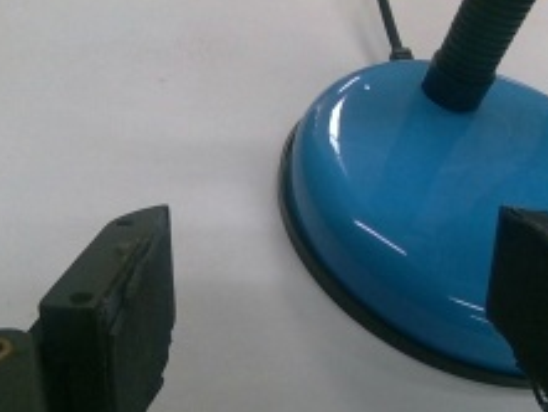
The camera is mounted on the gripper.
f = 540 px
Prompt: Camera-to-pixel (90, 373) range, in centimeters? Leave out the unit.
Response: 6.9

Prompt: Estimate depth: pixel (328, 184). Answer in centimeters. Leave out the unit.
Response: 16.9

Prompt: Estimate the depth separation of pixel (16, 95) relative to pixel (293, 408). Answer in centimeters. Leave out the unit.
Response: 6.9

